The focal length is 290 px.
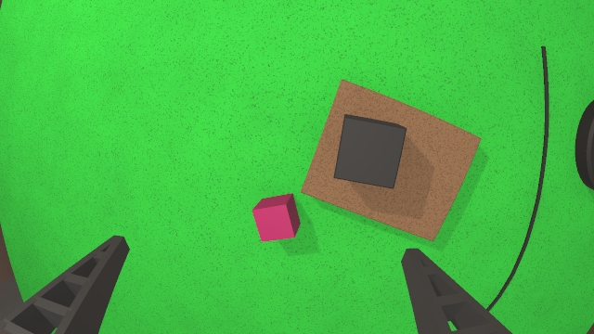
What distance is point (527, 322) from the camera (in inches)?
8.53

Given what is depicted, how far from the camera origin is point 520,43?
16.9 centimetres

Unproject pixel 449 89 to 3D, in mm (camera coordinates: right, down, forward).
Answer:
(113, -57, 190)

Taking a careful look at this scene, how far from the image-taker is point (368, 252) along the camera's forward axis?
0.228 meters

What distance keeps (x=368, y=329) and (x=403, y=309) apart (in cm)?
4.1

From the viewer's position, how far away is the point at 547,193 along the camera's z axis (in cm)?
18.9

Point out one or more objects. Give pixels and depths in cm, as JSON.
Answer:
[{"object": "cube", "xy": [277, 217], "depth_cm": 20.6}, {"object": "block", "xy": [369, 151], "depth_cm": 15.5}, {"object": "box", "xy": [419, 171], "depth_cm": 18.7}]

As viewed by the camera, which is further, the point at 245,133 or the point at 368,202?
the point at 245,133

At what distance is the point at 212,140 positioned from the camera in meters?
0.230

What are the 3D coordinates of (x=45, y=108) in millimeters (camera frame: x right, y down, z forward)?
(-313, -73, 262)

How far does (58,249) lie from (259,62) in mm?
385

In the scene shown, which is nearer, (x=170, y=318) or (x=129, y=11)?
(x=129, y=11)

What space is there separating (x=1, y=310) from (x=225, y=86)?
6.352 ft

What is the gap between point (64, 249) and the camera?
1.007 feet

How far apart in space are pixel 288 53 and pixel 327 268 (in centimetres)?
17.7

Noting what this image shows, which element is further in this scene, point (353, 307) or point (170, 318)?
point (170, 318)

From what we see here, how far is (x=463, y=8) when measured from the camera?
173mm

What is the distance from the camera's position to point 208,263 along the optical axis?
25.9 cm
